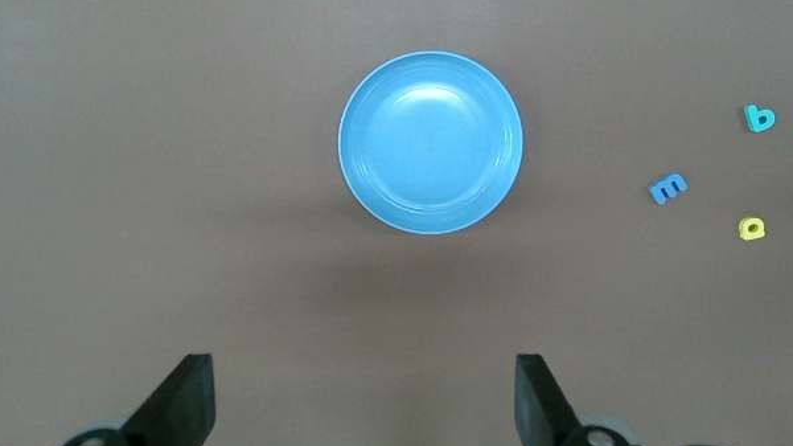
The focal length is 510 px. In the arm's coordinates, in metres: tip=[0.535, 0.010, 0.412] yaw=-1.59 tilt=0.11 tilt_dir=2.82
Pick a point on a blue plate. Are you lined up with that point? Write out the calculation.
Blue plate: at (430, 135)
Going straight down, the gripper lands at: (400, 155)
Gap right in the picture: about 0.033 m
Gap up in the picture: about 0.021 m
Picture right, in the arm's axes = (cos(yaw), sin(yaw)) = (cos(-1.59), sin(-1.59)) = (-0.019, -1.000)
Picture up, in the arm's axes = (-sin(yaw), cos(yaw)) = (1.000, -0.019)
Move = gap right * picture right + gap up * picture up = 0.033 * (-0.019, -1.000) + 0.021 * (1.000, -0.019) = (0.020, -0.033) m
Target = tip + move = (0.535, 0.010) + (0.020, -0.033) = (0.555, -0.023) m
Distance to move = sqrt(0.020^2 + (-0.033)^2) = 0.039 m
Lined up (within 0.02 m)? 0.039 >= 0.02, so no
